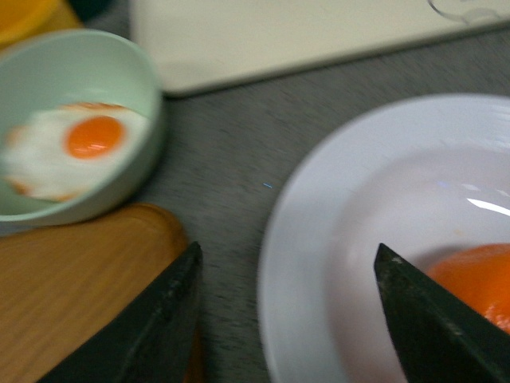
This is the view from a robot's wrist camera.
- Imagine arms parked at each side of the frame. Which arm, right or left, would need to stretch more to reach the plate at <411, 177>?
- Left
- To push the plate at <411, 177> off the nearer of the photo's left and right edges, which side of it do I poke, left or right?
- Left
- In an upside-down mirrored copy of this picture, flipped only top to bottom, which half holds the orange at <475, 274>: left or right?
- Right
